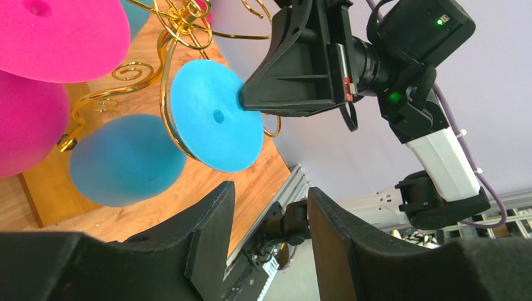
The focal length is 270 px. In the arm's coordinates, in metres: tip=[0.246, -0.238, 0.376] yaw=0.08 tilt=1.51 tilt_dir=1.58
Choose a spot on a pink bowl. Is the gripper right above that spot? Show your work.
Pink bowl: pixel (34, 100)
Spot straight below the gripper: (62, 269)
Offset right in the image ≈ -0.109 m
Offset up in the image ≈ 0.044 m
Image right, in the arm's axes = (cos(yaw), sin(yaw)) = (cos(0.08), sin(0.08)) = (0.997, 0.080)
Image up, in the arm's axes = (-sin(yaw), cos(yaw)) = (-0.080, 0.997)
Move = offset right * image right + offset up * image up = -0.109 * (0.997, 0.080) + 0.044 * (-0.080, 0.997) = (-0.112, 0.035) m
Goal = tip + move = (0.246, -0.238) + (-0.112, 0.035) = (0.134, -0.203) m
Distance to move = sqrt((-0.112)^2 + 0.035^2) = 0.117 m
Lined up (within 0.02 m)? 0.117 >= 0.02, so no
